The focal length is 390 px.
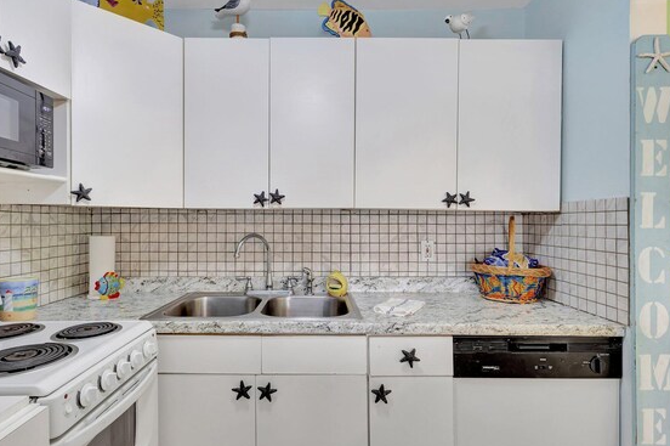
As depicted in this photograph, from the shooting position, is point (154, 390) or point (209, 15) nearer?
point (154, 390)

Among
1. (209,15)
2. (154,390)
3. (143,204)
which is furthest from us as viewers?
(209,15)

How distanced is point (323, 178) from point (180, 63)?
0.87 m

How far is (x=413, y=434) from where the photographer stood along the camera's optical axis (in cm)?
158

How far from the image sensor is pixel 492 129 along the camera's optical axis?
1.90m

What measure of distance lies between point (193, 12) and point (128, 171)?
3.50ft

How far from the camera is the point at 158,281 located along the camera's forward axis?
84.1 inches

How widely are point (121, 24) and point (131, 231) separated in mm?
1053

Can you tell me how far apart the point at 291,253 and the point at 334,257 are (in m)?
0.24

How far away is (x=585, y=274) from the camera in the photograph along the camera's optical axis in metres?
1.74

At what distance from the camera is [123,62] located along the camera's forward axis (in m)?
1.67

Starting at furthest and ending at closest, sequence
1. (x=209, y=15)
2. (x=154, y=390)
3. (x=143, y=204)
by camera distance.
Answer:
1. (x=209, y=15)
2. (x=143, y=204)
3. (x=154, y=390)

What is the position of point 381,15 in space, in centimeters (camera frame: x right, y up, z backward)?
(26, 116, -219)

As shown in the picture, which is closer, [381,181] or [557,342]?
[557,342]

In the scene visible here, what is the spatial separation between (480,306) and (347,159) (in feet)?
3.02

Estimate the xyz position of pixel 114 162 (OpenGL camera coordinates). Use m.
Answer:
(-0.95, 0.26, -1.65)

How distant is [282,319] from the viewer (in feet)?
5.32

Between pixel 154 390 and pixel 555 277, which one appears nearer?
pixel 154 390

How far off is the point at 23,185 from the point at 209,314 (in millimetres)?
1019

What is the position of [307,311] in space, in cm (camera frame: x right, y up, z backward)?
(-15, -46, -207)

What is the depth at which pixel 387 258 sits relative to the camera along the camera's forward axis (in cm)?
221

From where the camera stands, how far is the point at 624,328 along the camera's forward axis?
5.10ft

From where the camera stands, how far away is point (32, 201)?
1.51 meters
